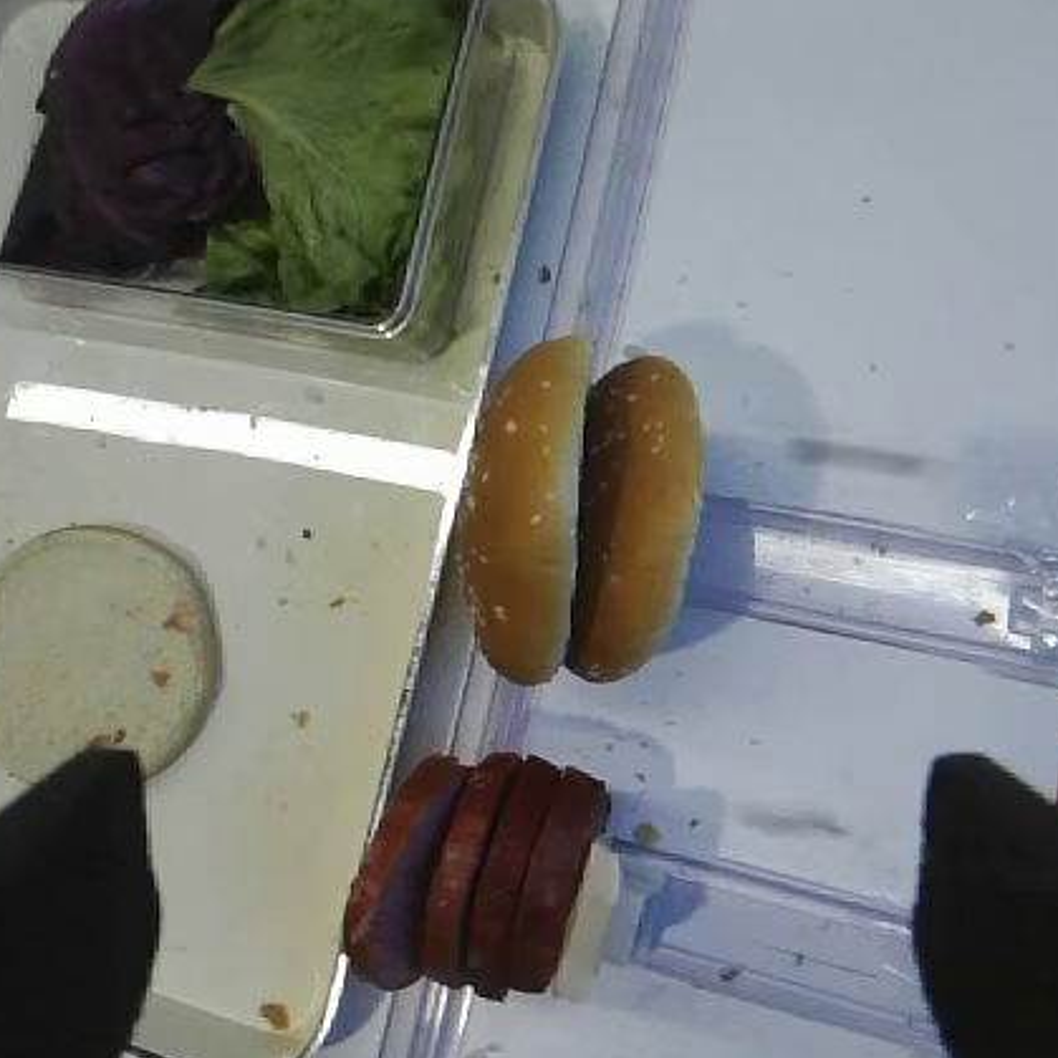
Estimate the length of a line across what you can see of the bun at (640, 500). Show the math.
Physical span: about 8.6 cm
Opposite edges: (627, 675), (651, 356)
Apparent span = sqrt((651 - 627)^2 + (675 - 356)^2) = 320 px
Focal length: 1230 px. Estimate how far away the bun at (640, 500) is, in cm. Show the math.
Depth = focal length * physical span / apparent span = 1230 * 8.6 / 320 = 33.1 cm
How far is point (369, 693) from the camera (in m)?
0.41
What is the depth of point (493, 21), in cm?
42.0
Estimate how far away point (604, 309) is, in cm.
41.1
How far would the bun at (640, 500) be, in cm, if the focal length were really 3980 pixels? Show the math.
Depth = focal length * physical span / apparent span = 3980 * 8.6 / 320 = 107.0 cm
